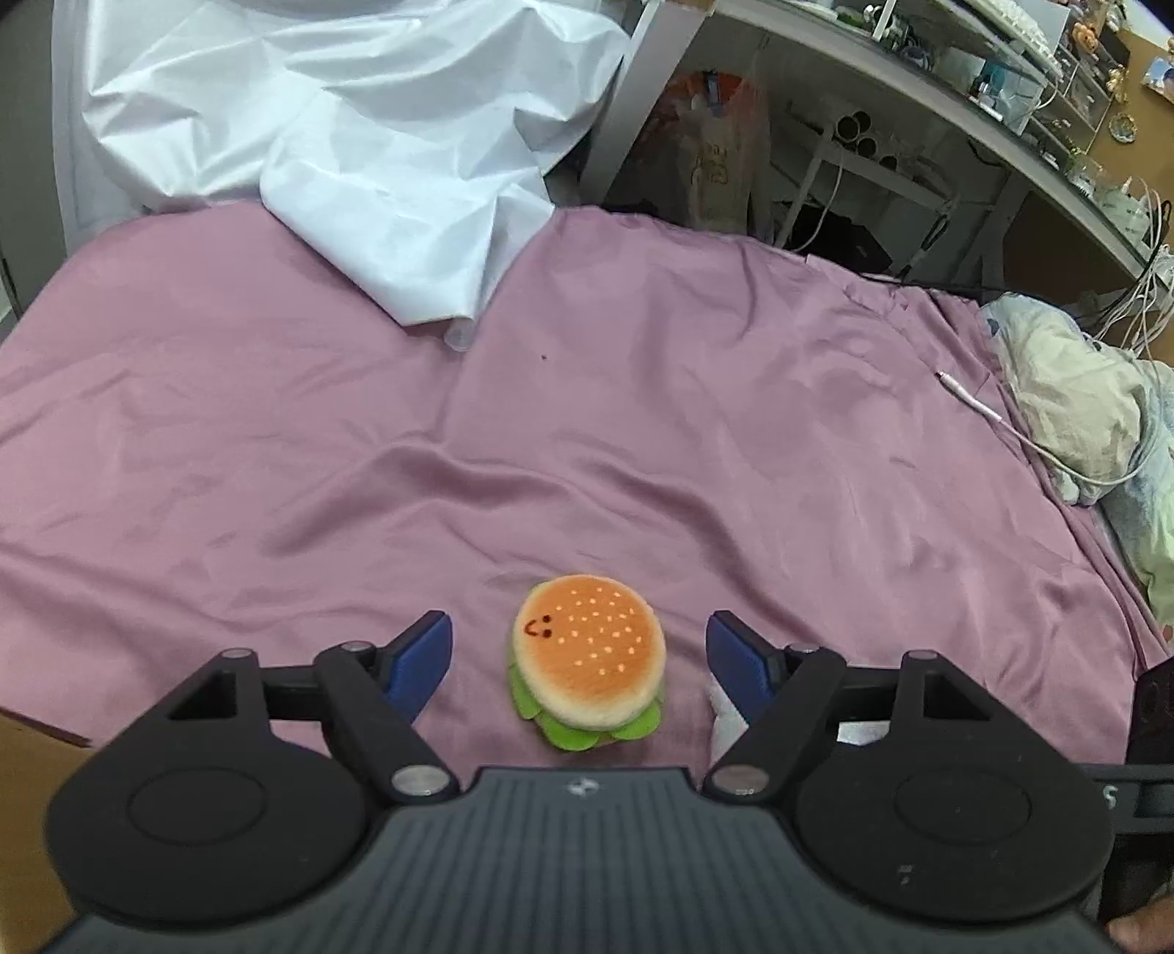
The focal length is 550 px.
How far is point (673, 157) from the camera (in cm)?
67.8
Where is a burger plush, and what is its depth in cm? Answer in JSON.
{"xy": [588, 643], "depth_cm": 16.7}
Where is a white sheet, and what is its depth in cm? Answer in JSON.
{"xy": [401, 133], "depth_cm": 41.5}
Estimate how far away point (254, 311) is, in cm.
27.2
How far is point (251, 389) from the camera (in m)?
0.241
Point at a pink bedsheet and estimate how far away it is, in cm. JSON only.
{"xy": [234, 459], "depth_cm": 21.5}
